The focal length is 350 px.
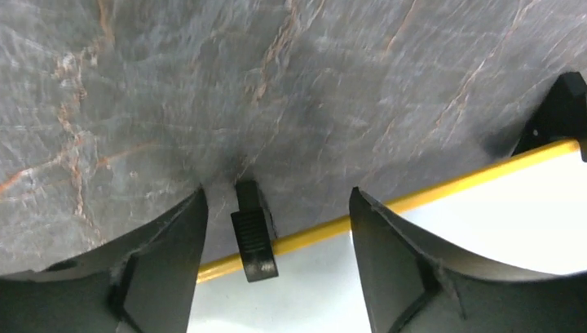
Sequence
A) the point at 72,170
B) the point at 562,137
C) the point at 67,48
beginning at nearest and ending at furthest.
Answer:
the point at 67,48
the point at 72,170
the point at 562,137

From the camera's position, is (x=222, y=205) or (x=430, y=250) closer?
(x=430, y=250)

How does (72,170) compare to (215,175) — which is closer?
(72,170)

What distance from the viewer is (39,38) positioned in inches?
3.16

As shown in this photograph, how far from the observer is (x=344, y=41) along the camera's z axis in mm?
109

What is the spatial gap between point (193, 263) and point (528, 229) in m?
0.17

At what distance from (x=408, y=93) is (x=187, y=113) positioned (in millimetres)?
85

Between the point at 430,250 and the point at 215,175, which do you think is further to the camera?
the point at 215,175

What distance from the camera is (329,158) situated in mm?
156

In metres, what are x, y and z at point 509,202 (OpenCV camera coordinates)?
(0.111, 0.019, 0.185)

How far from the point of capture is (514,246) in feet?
0.61

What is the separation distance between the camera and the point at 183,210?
4.51 inches

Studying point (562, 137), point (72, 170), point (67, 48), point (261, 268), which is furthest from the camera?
point (562, 137)

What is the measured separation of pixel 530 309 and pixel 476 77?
4.67 inches

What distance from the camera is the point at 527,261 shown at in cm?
18.6

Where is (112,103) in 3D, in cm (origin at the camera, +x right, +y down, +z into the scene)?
(-5.3, -1.8, 10.0)

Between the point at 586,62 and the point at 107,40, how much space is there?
19.3 centimetres

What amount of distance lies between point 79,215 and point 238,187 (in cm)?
6.3

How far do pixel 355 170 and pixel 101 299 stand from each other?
12.8cm

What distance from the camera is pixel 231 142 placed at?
0.423ft

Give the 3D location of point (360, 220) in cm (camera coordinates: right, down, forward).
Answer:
(2.4, 1.9, 12.8)

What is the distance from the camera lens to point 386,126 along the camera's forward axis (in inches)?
5.95

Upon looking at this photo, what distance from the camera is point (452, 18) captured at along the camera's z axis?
11.6 cm
